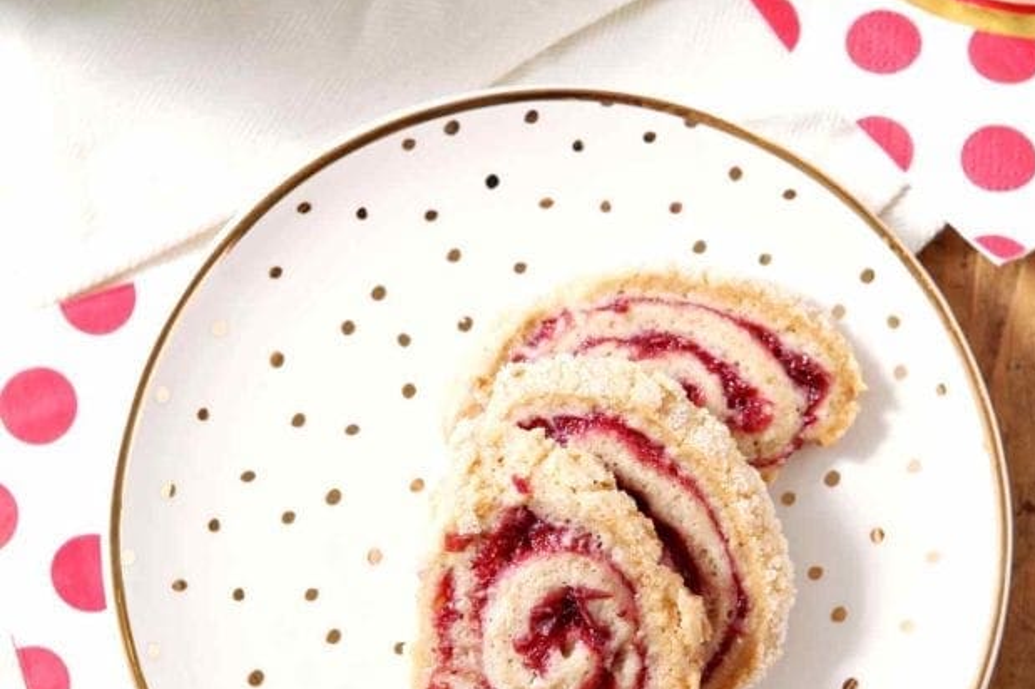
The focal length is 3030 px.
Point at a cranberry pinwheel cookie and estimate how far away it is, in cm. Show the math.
Location: (703, 352)
Endpoints: (517, 316), (863, 385)
Span in the image = sqrt((863 - 517)^2 + (385 - 316)^2) = 353 px
True span: about 6.5 cm
Depth = focal length * true span / span in the image = 3030 * 6.5 / 353 = 55.8 cm
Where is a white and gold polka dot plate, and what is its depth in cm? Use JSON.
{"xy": [345, 542], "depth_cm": 56.5}
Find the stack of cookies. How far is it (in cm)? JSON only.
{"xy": [612, 532], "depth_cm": 53.5}
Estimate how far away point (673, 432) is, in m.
0.54
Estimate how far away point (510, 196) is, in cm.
57.4
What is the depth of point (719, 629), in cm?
54.7
